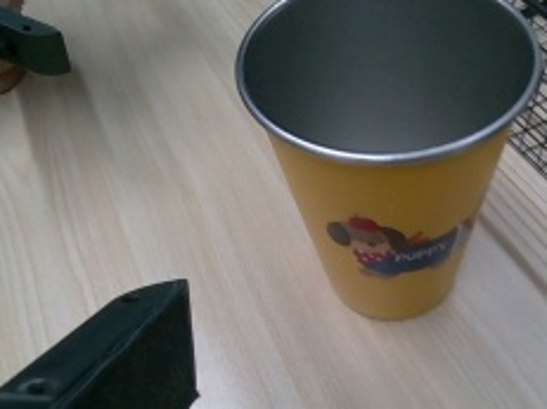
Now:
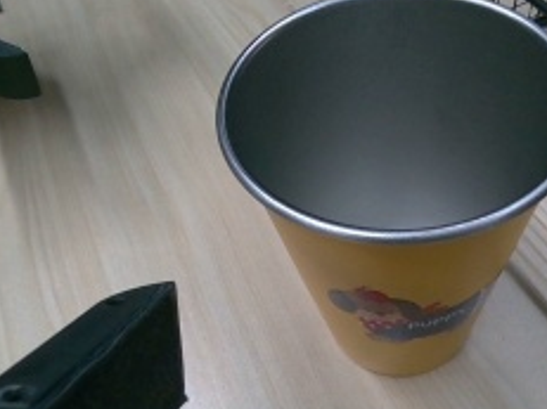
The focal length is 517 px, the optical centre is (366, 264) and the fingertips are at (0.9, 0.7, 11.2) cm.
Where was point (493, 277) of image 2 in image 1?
[470, 213]
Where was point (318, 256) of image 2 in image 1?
[318, 185]
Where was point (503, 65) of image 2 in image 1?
[475, 32]
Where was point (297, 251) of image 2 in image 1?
[299, 185]
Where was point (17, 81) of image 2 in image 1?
[51, 58]
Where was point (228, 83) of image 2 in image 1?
[246, 41]
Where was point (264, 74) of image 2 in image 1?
[276, 34]
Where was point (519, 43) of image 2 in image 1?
[488, 12]
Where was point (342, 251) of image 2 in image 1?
[338, 177]
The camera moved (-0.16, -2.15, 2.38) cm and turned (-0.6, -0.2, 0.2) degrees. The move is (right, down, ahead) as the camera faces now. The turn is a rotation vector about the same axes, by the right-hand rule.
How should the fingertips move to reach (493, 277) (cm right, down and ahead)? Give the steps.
In image 1: (470, 213)
Lens distortion: small
With the camera's turn undone = (470, 213) rotated by (0.6, 0.2, -0.2) degrees = (472, 207)
Parallax in y = 207 - 277 = -70 px
Pixels from centre = 207 - 264 = -57 px
Depth = (focal length · move down - pixels from centre · move ahead) / parallax = (517 · (-2.15) - (-57) · 2.38) / (-70) = (-1111.55 - (-135.66)) / (-70) = -975.89 / (-70) = 13.9 cm
Right of the camera = (x - centre x) · depth / focal length = (493 - 366) · 13.9 / 517 = 3.4 cm
Down from the camera = (y - centre y) · depth / focal length = (277 - 264) · 13.9 / 517 = 0.3 cm
From the fingertips = (right, down, depth) - fingertips = (3.4, 0.3, 13.9) - (0.9, 0.7, 11.2) = (2.5, -0.4, 2.7) cm
Between the fingers? no
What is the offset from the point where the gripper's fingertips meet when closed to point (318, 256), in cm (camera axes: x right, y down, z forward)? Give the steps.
In image 1: (318, 185)
Lens distortion: small
With the camera's turn undone = (318, 185) rotated by (0.6, 0.2, -0.2) degrees = (319, 180)
Parallax in y = 180 - 256 = -76 px
Pixels from centre = 180 - 264 = -84 px
Depth = (focal length · move down - pixels from centre · move ahead) / parallax = (517 · (-2.15) - (-84) · 2.38) / (-76) = (-1111.55 - (-199.92)) / (-76) = -911.63 / (-76) = 12.0 cm
Right of the camera = (x - centre x) · depth / focal length = (318 - 366) · 12.0 / 517 = -1.1 cm
Down from the camera = (y - centre y) · depth / focal length = (256 - 264) · 12.0 / 517 = -0.2 cm
From the fingertips = (right, down, depth) - fingertips = (-1.1, -0.2, 12.0) - (0.9, 0.7, 11.2) = (-2.0, -0.9, 0.8) cm
Between the fingers? maybe
